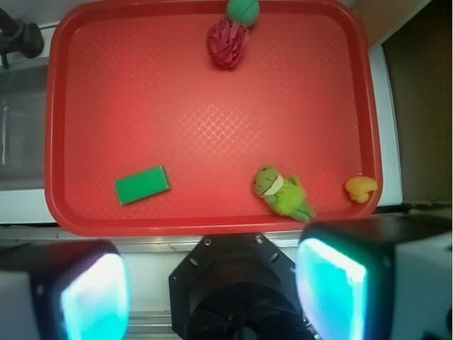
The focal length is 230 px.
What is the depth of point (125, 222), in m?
0.28
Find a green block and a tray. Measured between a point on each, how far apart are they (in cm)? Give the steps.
Green block: at (142, 183), depth ≈ 27.7 cm
Tray: at (85, 85), depth ≈ 29.0 cm
Offset in the image plane ≈ 14.9 cm
Depth offset = 29.0 - 27.7 = 1.3 cm
Total distance = √(offset in the image plane² + depth offset²) = √(14.9² + 1.3²) = 15.0 cm
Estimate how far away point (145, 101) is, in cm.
29.1
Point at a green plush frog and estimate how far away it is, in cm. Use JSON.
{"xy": [281, 193], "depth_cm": 26.8}
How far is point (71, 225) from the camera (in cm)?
27.0
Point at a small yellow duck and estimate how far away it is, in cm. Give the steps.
Position in the image: (361, 188)
Opposite edges: (350, 195), (375, 180)
Apparent span = √((375 - 350)² + (195 - 180)²) = 29 px
Physical span ≈ 3.5 cm
Depth = focal length × physical span / apparent span = 230 × 3.5 / 29 = 27.8 cm
